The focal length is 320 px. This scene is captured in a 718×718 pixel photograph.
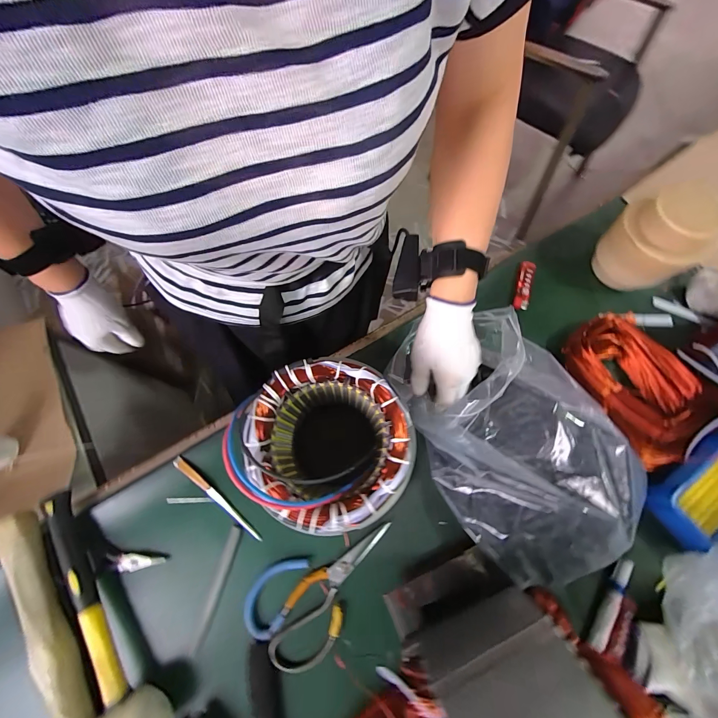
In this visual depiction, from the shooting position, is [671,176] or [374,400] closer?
[374,400]

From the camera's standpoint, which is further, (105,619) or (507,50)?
(105,619)

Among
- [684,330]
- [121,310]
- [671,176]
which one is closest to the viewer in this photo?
[121,310]

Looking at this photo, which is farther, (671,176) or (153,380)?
(153,380)

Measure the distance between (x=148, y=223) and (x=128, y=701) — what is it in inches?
18.26

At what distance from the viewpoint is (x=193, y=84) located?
0.14 metres

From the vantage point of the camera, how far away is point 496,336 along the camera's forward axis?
456 millimetres

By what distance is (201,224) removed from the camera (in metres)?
0.17

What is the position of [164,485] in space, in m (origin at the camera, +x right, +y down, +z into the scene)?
(-0.257, 0.167, 0.417)

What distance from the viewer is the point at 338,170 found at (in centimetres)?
18.1

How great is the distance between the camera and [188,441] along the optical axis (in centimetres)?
43.7

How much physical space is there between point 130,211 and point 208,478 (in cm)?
35.2

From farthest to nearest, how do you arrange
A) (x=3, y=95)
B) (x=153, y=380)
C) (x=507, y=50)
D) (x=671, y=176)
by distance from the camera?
(x=153, y=380) > (x=671, y=176) > (x=507, y=50) > (x=3, y=95)

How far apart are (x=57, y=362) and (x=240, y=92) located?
78.7 cm

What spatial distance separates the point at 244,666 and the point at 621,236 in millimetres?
723

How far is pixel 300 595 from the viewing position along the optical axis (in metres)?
0.37

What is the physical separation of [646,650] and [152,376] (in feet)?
4.21

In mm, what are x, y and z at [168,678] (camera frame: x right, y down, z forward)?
(-206, 345, 341)

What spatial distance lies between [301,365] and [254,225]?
0.410ft

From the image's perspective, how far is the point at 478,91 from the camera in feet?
0.82

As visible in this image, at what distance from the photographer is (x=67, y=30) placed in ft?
0.37

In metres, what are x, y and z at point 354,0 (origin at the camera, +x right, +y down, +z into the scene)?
(-0.002, -0.158, 0.139)

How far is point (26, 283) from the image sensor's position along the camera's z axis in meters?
1.60
